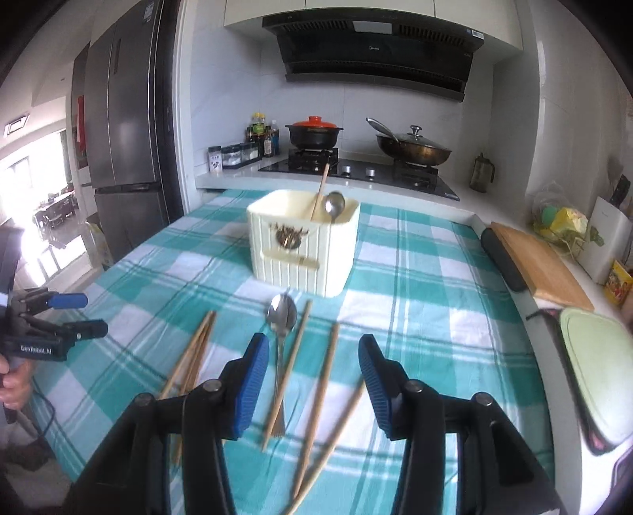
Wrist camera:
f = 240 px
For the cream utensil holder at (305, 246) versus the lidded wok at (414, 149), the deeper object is the lidded wok.
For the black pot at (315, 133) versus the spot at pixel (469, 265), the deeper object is the black pot at (315, 133).
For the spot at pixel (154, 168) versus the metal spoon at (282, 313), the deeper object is the spot at pixel (154, 168).
